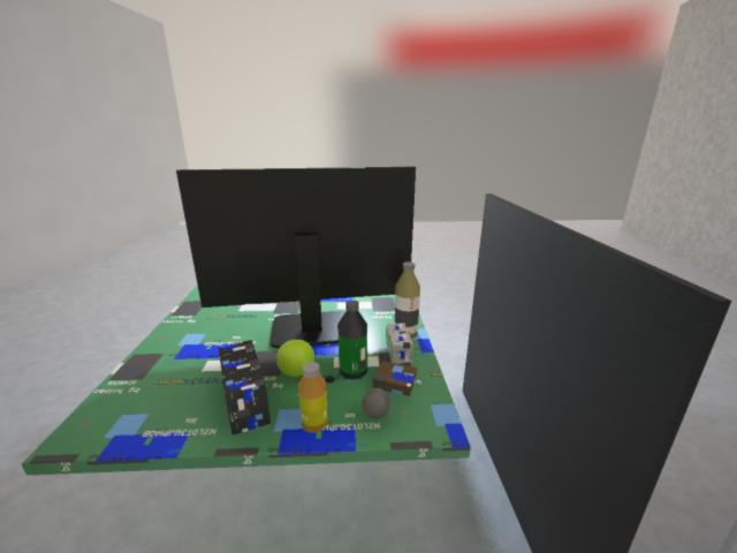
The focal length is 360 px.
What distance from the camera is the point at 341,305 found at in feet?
3.80

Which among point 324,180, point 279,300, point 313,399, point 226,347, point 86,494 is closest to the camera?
point 313,399

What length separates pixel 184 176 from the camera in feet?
2.70

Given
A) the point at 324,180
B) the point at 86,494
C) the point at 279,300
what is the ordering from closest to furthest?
the point at 324,180
the point at 279,300
the point at 86,494

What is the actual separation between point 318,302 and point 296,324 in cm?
11.8

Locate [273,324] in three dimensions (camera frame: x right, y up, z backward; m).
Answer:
(-0.268, -0.135, -1.028)

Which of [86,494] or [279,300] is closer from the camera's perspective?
[279,300]

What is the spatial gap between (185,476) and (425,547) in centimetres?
91.5

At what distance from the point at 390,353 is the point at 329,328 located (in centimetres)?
20.7

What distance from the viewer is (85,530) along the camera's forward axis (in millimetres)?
1202

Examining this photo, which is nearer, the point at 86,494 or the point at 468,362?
the point at 86,494

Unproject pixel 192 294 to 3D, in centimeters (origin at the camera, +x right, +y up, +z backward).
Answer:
(-59.7, -6.1, -123.8)

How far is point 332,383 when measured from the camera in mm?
803

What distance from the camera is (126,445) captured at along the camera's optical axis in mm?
645

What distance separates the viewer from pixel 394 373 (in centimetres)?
79.3

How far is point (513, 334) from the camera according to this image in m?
1.25

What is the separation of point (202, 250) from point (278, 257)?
181mm

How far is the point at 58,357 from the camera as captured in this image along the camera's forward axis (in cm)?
211.5

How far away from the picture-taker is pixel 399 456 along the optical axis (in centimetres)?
64.5

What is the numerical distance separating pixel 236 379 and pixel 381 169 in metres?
0.57

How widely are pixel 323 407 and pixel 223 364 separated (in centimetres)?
21.5

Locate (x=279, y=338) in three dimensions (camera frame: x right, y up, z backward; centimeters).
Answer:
(-23.5, -16.2, -95.9)

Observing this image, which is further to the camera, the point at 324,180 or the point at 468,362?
the point at 468,362
